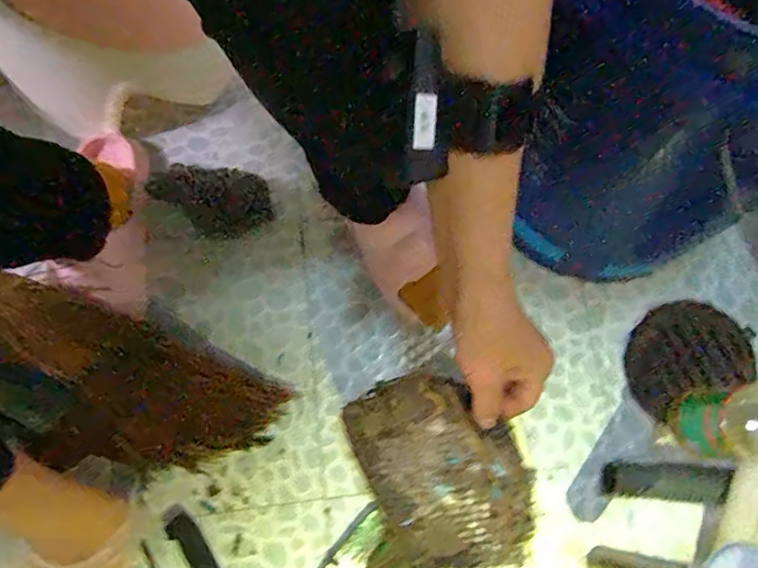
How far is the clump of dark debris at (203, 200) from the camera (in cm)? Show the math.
Endpoints: (147, 192), (273, 204)
True span ≈ 14.0 cm
Span in the image = sqrt((273 - 147)^2 + (204 - 192)^2) = 127 px
Focal length ≈ 520 px
Depth = focal length * true span / span in the image = 520 * 14.0 / 127 = 57.3 cm
